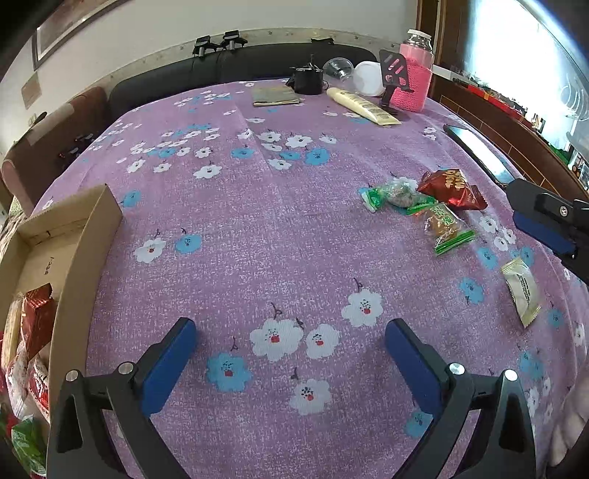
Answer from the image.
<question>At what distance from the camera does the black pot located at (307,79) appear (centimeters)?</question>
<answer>34.5</answer>
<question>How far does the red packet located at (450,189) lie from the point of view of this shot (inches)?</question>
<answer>6.1</answer>
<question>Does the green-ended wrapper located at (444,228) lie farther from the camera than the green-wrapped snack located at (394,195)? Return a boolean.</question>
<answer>false</answer>
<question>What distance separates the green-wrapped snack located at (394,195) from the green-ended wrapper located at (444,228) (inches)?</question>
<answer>1.9</answer>
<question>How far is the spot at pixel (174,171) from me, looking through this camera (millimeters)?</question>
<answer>202</answer>
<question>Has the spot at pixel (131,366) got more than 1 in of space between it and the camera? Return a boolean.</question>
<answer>true</answer>
